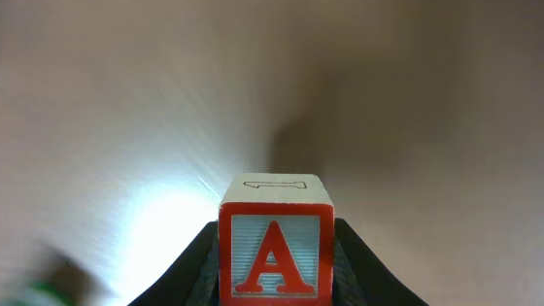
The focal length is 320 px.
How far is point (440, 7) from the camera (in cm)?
12.8
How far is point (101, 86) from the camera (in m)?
0.137
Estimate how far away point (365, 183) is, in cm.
13.4
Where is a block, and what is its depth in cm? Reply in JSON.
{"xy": [277, 209], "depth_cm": 7.7}
